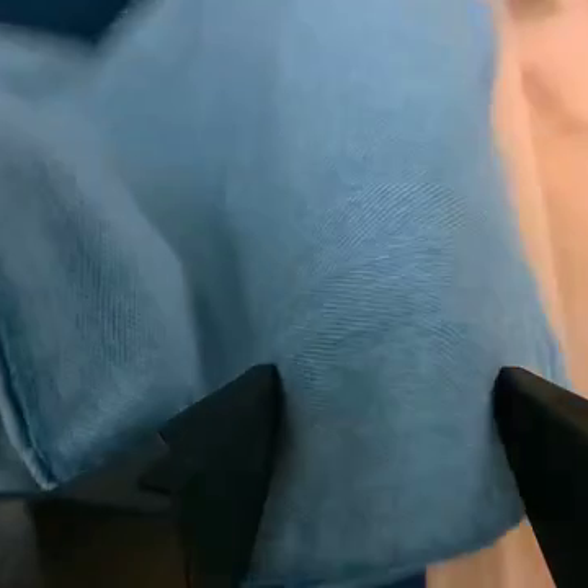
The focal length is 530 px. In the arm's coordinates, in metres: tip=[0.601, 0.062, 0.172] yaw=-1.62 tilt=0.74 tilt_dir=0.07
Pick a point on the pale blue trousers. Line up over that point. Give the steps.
Pale blue trousers: at (337, 260)
Going straight down, the gripper lands at: (390, 391)
Gap right in the image ≈ -0.010 m
Gap up in the image ≈ 0.027 m
Image right, in the arm's axes = (cos(yaw), sin(yaw)) = (cos(-1.62), sin(-1.62)) = (-0.049, -0.999)
Image up, in the arm's axes = (-sin(yaw), cos(yaw)) = (0.999, -0.049)
Move = gap right × image right + gap up × image up = -0.010 × (-0.049, -0.999) + 0.027 × (0.999, -0.049) = (0.027, 0.009) m
Goal = tip + move = (0.601, 0.062) + (0.027, 0.009) = (0.628, 0.071) m
Distance to move = √(0.027² + 0.009²) = 0.028 m
Lined up before moving (within 0.02 m)? 0.028 ≥ 0.02, so no
